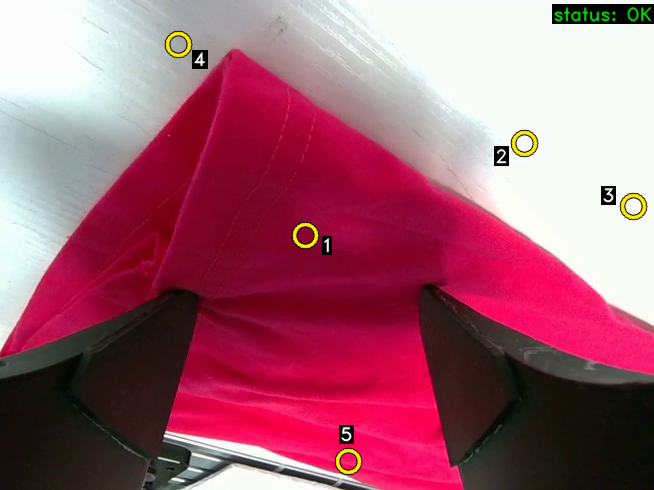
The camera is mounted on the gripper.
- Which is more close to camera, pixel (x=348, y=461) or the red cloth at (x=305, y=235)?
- the red cloth at (x=305, y=235)
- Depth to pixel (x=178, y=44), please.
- 93 millimetres
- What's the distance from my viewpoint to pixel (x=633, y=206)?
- 124 millimetres
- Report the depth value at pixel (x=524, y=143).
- 109 millimetres
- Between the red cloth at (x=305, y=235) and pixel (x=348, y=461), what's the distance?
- 163 millimetres
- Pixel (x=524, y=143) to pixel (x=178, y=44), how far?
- 92 millimetres
